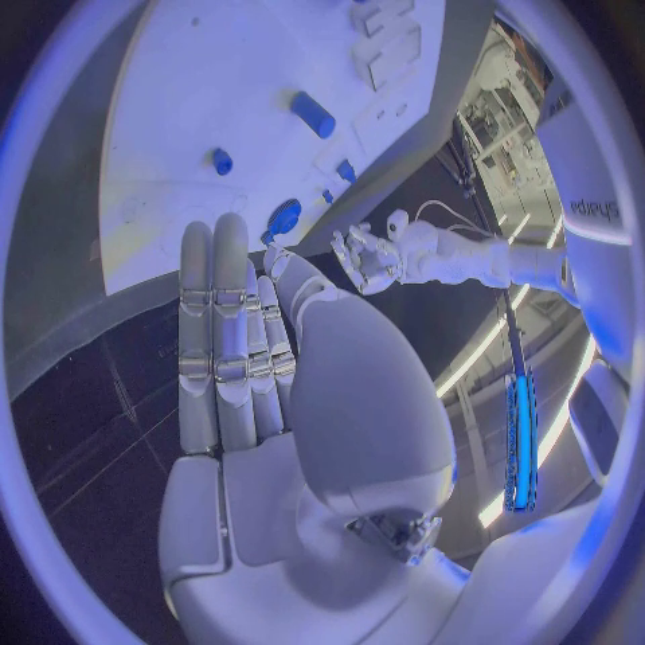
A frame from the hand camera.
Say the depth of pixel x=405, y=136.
277 mm
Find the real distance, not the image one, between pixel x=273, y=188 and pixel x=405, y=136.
310 mm
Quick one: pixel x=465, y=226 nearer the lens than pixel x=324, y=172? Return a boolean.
false
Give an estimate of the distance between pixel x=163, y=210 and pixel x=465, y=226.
942 mm
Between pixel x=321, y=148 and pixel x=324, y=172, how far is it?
51 mm
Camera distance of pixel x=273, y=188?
201 mm
